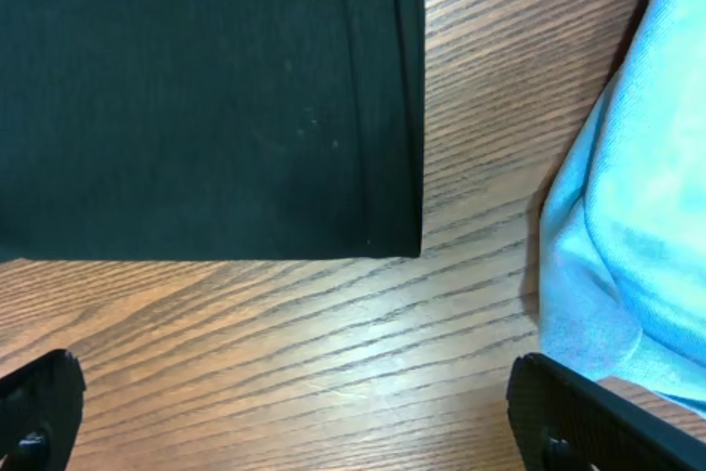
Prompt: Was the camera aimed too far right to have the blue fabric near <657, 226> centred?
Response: no

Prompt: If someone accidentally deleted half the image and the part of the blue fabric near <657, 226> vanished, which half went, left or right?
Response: right

